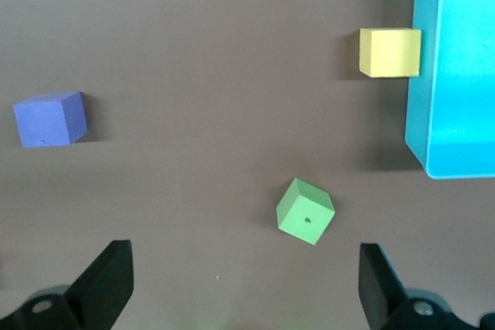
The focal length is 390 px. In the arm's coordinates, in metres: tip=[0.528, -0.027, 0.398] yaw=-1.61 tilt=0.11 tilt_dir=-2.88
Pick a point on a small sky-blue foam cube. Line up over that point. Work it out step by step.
Small sky-blue foam cube: pixel (51, 120)
Where the gripper would land: (255, 92)
Error right in the image ≈ -0.259 m
Error up in the image ≈ -0.021 m
Image right, in the arm's axes = (cos(yaw), sin(yaw)) = (cos(-1.61), sin(-1.61)) = (-0.039, -0.999)
Image up, in the arm's axes = (-sin(yaw), cos(yaw)) = (0.999, -0.039)
Move = error right * image right + error up * image up = -0.259 * (-0.039, -0.999) + (-0.021) * (0.999, -0.039) = (-0.011, 0.260) m
Target = tip + move = (0.528, -0.027) + (-0.011, 0.260) = (0.517, 0.233) m
Length of the move = sqrt((-0.011)^2 + 0.260^2) = 0.260 m
Lined up to begin with (within 0.02 m)? 0.260 >= 0.02, so no
